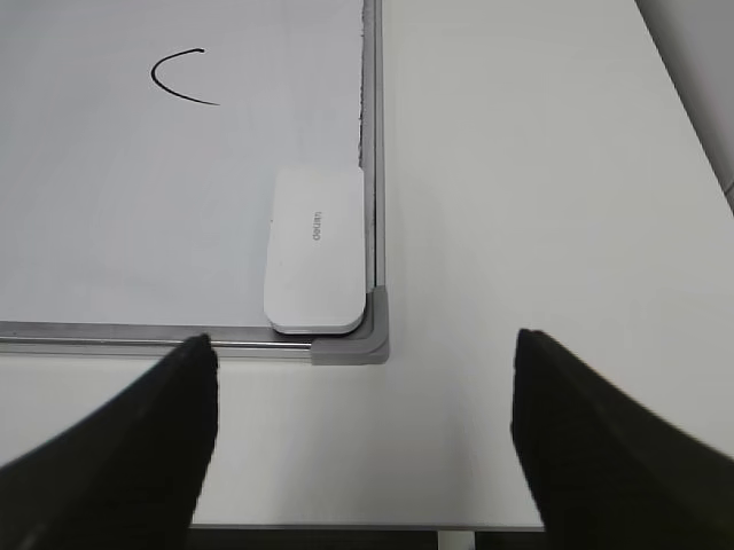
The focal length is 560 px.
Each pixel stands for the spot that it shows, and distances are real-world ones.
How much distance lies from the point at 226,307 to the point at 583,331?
0.229m

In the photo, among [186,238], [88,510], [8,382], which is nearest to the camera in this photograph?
[88,510]

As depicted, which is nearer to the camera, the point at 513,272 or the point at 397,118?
the point at 513,272

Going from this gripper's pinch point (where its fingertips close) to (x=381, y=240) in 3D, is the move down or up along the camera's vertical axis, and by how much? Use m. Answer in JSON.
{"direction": "up", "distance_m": 0.035}

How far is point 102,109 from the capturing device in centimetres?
46.0

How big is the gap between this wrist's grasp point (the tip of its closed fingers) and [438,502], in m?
0.214

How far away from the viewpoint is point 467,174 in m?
0.438

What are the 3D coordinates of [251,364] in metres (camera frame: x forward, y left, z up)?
(0.343, 0.072, -0.068)

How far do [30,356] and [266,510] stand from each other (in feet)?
0.566

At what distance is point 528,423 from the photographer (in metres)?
0.112

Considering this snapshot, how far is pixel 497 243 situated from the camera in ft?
1.320

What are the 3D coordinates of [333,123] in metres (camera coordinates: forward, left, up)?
(0.458, 0.030, 0.107)

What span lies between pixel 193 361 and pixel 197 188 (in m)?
0.334

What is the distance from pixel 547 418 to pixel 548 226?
329 millimetres

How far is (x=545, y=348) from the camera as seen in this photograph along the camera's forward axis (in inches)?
4.32

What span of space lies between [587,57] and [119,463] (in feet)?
1.806

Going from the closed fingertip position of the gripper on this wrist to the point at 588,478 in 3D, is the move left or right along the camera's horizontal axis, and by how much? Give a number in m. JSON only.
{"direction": "right", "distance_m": 0.035}

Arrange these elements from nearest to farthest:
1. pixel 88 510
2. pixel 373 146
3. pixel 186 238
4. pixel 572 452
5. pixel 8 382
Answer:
pixel 88 510, pixel 572 452, pixel 8 382, pixel 186 238, pixel 373 146

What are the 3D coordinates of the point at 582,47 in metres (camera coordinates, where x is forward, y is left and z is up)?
(0.535, -0.200, 0.195)

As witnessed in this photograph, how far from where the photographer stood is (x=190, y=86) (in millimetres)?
479

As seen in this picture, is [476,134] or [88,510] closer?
[88,510]

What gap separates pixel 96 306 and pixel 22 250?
0.073 meters

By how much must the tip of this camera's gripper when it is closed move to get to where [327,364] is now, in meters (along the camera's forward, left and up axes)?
(0.223, 0.025, -0.042)

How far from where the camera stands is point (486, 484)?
0.309 m

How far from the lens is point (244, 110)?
465 mm

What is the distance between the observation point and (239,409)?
327mm

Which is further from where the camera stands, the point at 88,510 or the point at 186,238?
the point at 186,238
